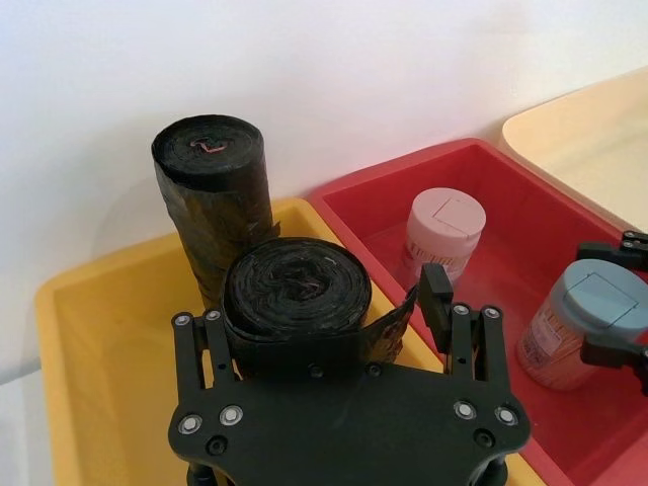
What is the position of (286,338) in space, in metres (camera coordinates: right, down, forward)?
(-0.012, 0.030, 0.126)

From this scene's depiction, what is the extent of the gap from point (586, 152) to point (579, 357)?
36.6 cm

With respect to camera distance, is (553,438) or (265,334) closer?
(265,334)

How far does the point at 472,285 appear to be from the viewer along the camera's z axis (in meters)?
0.337

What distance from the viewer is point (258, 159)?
6.57 inches

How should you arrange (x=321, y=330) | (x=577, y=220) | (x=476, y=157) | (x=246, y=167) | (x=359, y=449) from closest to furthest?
(x=359, y=449), (x=321, y=330), (x=246, y=167), (x=577, y=220), (x=476, y=157)

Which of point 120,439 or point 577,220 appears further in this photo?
point 577,220

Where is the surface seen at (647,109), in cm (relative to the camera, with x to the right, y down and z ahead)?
(44.0, -18.3, 53.6)

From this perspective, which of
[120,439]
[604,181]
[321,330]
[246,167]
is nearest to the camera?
[321,330]

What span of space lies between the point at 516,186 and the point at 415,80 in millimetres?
131

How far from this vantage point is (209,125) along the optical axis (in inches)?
7.09

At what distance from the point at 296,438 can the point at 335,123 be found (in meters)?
0.224

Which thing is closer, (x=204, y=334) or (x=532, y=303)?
(x=204, y=334)

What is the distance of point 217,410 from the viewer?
4.22 inches

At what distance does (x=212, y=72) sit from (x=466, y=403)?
19.3 cm

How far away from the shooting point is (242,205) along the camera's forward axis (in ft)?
0.551

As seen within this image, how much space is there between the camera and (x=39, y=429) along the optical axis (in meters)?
0.231

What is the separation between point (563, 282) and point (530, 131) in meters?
0.244

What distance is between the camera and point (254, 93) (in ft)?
0.753

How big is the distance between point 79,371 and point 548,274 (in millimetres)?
350

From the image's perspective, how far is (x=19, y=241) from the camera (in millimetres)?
202

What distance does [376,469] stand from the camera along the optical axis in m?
0.092

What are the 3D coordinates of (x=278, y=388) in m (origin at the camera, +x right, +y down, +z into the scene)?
(-0.012, 0.040, 0.111)
